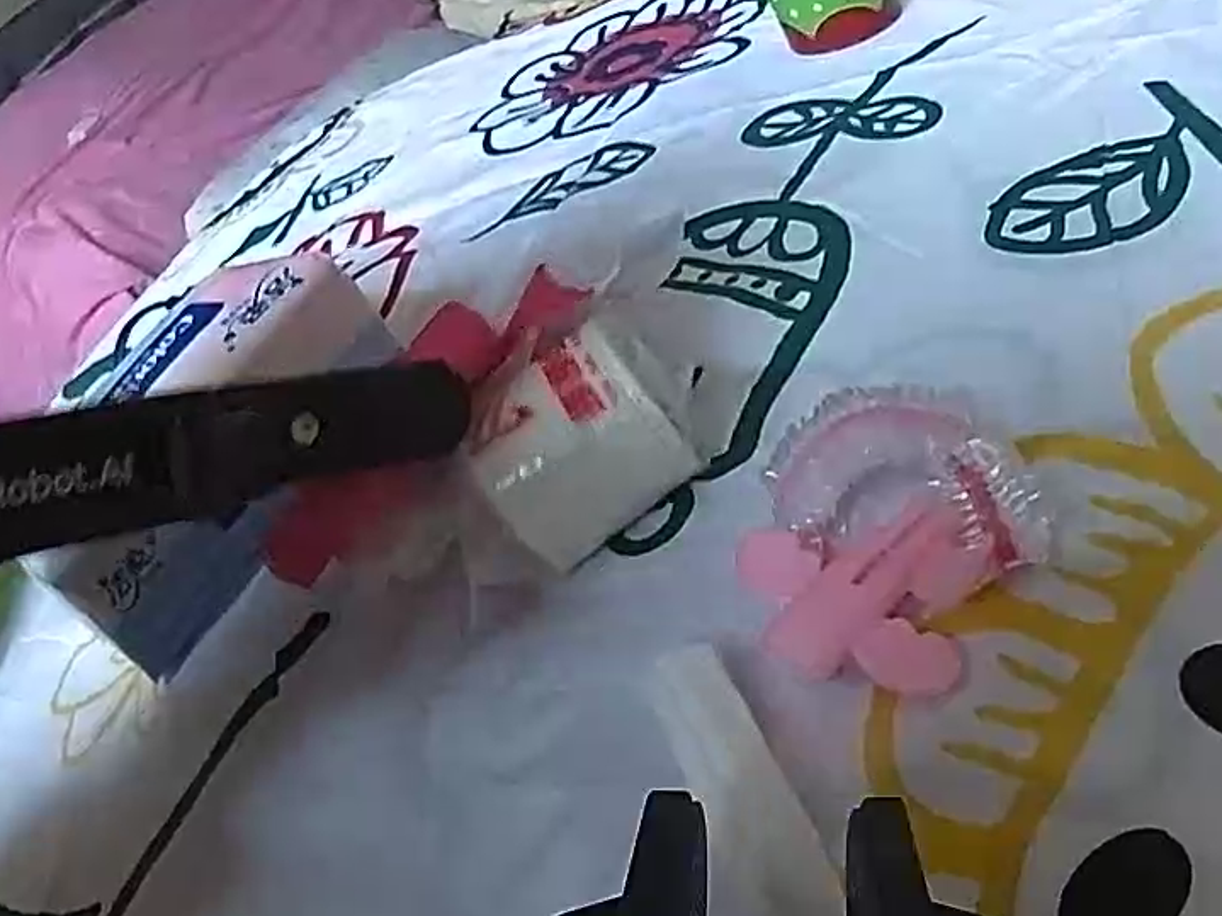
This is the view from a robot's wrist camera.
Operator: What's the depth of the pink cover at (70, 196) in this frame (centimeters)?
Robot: 132.1 centimeters
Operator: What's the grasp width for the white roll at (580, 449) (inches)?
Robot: 1.6 inches
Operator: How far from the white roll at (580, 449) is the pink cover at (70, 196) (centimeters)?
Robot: 164.8 centimeters
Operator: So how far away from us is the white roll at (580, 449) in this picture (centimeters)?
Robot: 19.3 centimeters
